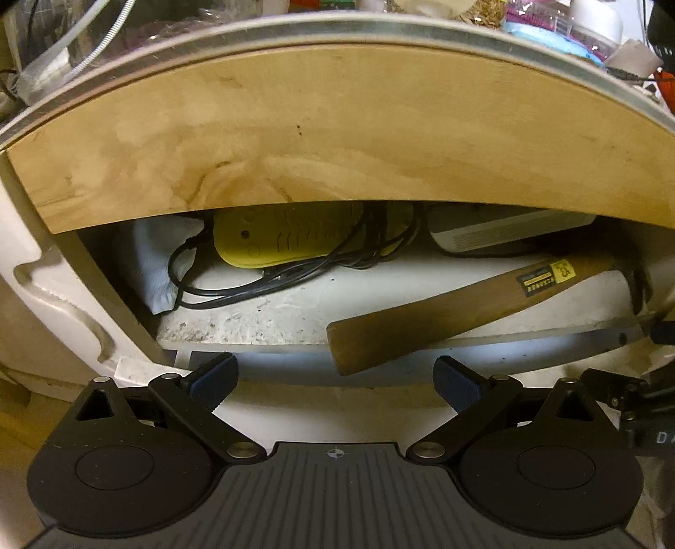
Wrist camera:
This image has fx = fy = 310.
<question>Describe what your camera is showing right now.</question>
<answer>My black two-fingered gripper is facing an open compartment under a curved wooden panel, with a brown-handled tool, black cables and a yellow object inside, and assorted items on the surface above.</answer>
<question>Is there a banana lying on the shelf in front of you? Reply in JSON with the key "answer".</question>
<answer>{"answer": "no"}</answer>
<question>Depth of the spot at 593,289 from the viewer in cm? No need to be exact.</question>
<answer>21 centimeters</answer>
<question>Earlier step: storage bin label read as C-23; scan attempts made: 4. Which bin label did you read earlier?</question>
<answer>The bin label I read earlier was C-23.</answer>
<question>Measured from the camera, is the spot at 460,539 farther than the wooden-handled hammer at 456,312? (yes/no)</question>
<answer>No</answer>
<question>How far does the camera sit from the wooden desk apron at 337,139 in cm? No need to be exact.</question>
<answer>8 centimeters</answer>
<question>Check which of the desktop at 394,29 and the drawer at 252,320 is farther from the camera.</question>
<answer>The drawer</answer>
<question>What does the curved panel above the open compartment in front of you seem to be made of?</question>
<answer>Light-coloured wood</answer>
